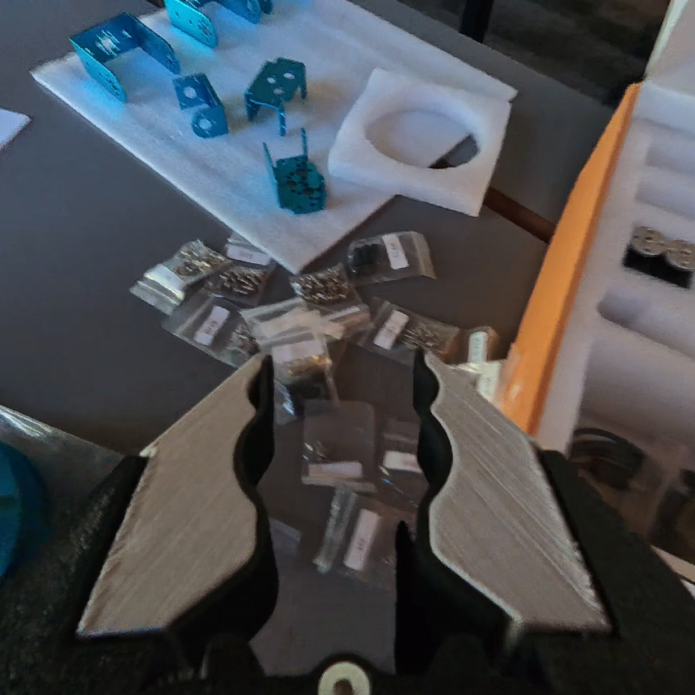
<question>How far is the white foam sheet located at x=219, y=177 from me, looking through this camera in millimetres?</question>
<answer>about 363 millimeters</answer>
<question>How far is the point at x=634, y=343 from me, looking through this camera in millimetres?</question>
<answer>about 218 millimeters</answer>
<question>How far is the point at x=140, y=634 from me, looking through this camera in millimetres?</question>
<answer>about 57 millimeters</answer>
